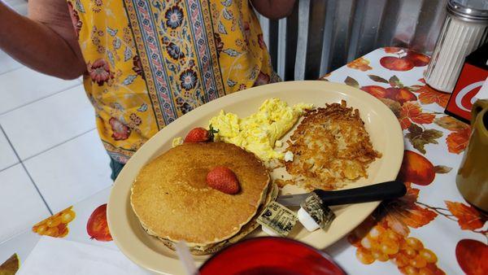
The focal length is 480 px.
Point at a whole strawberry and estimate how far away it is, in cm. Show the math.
Pixel: (223, 180)
Opposite edges: (208, 172), (239, 189)
Size in the image = √((239 − 208)² + (189 − 172)²) = 35 px
Real size ≈ 4.0 cm
Distance from the camera = focal length × real size / size in the image = 480 × 4.0 / 35 = 54.9 cm
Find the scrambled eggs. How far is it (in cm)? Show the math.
Pixel: (259, 127)
Opposite edges: (214, 137), (311, 106)
Size in the image = √((311 − 214)² + (137 − 106)²) = 102 px
Real size ≈ 14.4 cm
Distance from the camera = focal length × real size / size in the image = 480 × 14.4 / 102 = 67.8 cm
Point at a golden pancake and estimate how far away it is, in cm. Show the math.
Pixel: (191, 196)
Opposite edges: (132, 206), (267, 180)
Size in the image = √((267 − 132)² + (206 − 180)²) = 137 px
Real size ≈ 15.7 cm
Distance from the camera = focal length × real size / size in the image = 480 × 15.7 / 137 = 55.0 cm
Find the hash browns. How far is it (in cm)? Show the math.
Pixel: (330, 148)
Opposite edges: (295, 183), (359, 117)
Size in the image = √((359 − 295)² + (183 − 117)²) = 92 px
Real size ≈ 11.8 cm
Distance from the camera = focal length × real size / size in the image = 480 × 11.8 / 92 = 61.6 cm
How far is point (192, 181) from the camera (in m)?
0.564
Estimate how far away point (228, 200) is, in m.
0.546
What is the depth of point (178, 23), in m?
0.738
